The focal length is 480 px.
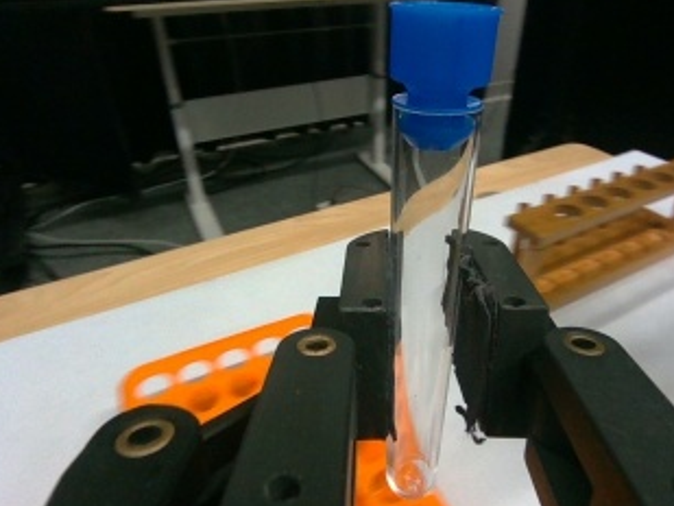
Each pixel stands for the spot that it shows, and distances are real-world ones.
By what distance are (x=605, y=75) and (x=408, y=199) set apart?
1.38m

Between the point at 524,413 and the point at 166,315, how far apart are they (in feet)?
1.20

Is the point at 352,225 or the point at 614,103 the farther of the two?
the point at 614,103

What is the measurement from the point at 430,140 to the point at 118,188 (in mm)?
1782

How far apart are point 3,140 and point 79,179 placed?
32.0 cm

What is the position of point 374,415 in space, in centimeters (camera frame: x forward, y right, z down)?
(8.4, 0.7, 2.9)

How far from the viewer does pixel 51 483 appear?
0.28 meters

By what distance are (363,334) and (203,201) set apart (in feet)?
5.91

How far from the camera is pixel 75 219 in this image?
1.82 m

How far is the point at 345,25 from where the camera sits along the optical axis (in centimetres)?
212.4

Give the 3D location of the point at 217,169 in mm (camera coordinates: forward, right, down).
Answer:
(2063, -503, -356)

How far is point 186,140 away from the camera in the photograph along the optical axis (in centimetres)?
166.8

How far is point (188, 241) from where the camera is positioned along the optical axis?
66.04 inches

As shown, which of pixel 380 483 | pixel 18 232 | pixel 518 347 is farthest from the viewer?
pixel 18 232

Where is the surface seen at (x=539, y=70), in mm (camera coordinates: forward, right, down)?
(1371, 609, -546)

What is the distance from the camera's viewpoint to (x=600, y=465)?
0.05 m

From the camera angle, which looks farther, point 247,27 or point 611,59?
point 247,27

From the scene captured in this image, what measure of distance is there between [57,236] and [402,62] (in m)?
1.92

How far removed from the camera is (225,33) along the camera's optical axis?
1.85 m

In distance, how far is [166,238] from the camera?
1692mm

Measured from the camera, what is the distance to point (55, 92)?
154.3cm

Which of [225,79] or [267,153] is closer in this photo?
[225,79]

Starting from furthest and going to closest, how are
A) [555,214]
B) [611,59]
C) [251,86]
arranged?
[251,86] → [611,59] → [555,214]
